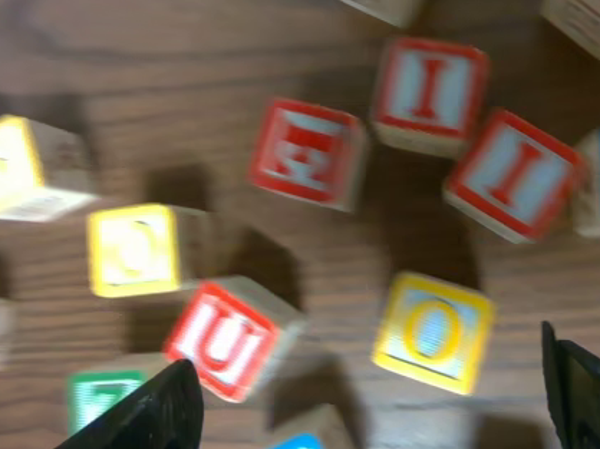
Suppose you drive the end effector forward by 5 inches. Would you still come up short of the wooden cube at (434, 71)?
Nope
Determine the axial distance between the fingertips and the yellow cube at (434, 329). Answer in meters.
Roughly 0.043 meters
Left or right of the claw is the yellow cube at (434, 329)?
Right
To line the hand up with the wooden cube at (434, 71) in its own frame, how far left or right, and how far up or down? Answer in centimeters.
2.3 centimeters right, 5.4 centimeters up
